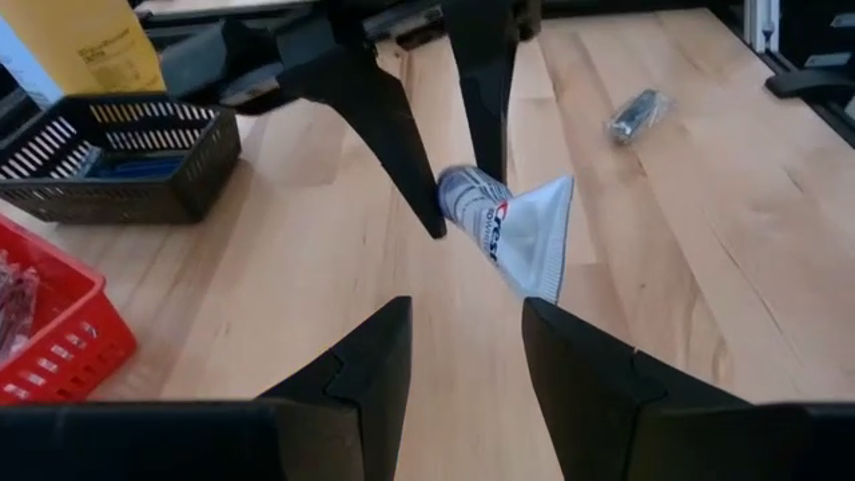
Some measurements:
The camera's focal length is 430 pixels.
the black basket near (x=131, y=124) horizontal offset from tool tip: 26 cm to the left
hand lateral shift for the red basket near (x=82, y=345): 18 cm to the left
axial distance tip to the red basket near (x=82, y=345): 9 cm
